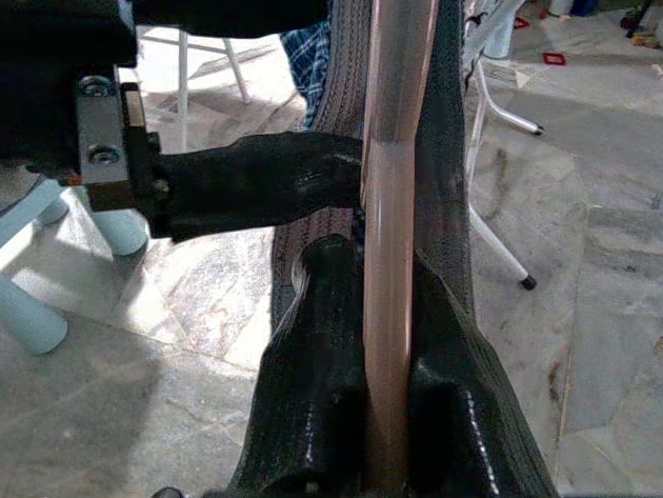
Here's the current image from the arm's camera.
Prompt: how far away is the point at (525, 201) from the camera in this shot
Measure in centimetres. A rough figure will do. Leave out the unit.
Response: 109

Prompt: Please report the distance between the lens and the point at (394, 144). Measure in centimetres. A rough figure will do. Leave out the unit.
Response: 7

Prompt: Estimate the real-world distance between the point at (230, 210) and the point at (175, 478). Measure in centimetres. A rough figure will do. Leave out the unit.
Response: 77

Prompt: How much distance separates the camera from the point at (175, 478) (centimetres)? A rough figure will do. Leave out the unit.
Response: 73

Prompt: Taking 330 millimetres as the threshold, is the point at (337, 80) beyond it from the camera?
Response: No

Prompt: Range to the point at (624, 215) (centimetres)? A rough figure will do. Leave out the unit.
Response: 106

